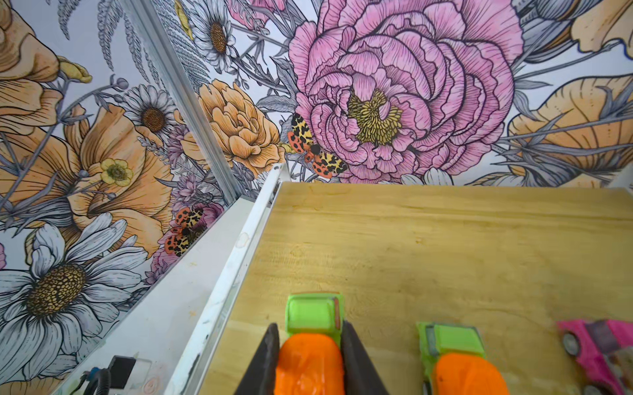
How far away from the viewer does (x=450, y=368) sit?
3.69 inches

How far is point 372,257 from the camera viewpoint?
0.17m

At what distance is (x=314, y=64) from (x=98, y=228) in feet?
1.85

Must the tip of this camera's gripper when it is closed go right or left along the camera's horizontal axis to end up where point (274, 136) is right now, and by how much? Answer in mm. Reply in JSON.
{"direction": "left", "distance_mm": 86}

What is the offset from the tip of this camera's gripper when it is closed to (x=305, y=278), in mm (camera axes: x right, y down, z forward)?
(-3, -1, 71)

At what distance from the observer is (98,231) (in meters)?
0.50

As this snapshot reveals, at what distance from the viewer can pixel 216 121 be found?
0.61m

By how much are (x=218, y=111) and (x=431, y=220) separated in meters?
0.57

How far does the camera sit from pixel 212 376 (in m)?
0.13

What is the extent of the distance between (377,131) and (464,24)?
166 millimetres

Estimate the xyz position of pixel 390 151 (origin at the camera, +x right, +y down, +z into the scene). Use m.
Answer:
(0.146, -0.097, 0.408)

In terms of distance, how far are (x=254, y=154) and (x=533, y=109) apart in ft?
1.82

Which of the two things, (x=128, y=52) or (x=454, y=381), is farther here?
(x=128, y=52)

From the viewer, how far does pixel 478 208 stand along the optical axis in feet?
0.60

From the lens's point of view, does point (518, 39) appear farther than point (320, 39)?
No

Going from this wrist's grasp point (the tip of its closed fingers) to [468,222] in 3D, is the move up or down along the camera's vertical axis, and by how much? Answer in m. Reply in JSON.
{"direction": "up", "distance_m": 0.040}

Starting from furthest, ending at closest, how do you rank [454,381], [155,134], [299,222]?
[155,134] → [299,222] → [454,381]

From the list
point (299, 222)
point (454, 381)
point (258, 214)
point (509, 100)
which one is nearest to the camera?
point (454, 381)

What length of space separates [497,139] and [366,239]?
0.28 m

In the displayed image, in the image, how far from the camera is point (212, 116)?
0.60 metres

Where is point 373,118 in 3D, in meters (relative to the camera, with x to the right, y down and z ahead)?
(0.109, -0.145, 0.383)

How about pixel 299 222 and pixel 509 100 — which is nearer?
pixel 299 222

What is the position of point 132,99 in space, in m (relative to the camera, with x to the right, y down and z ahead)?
(-0.395, -0.226, 0.492)

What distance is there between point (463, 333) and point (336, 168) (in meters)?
0.42

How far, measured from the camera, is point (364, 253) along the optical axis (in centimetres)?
17.1

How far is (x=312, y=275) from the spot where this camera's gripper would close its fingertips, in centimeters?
7.2

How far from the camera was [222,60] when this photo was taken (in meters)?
0.47
